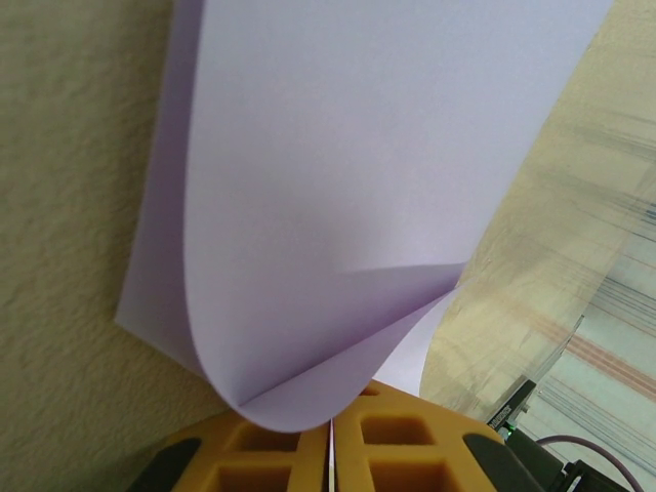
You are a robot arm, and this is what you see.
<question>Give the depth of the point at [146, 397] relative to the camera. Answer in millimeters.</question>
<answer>57</answer>
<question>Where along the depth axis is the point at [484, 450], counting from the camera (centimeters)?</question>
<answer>5.9</answer>
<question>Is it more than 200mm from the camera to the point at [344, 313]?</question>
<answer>no</answer>
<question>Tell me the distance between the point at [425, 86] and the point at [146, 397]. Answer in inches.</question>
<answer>2.6</answer>
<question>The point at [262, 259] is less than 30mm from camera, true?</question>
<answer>no</answer>
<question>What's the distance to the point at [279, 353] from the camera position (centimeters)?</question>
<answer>7.2</answer>
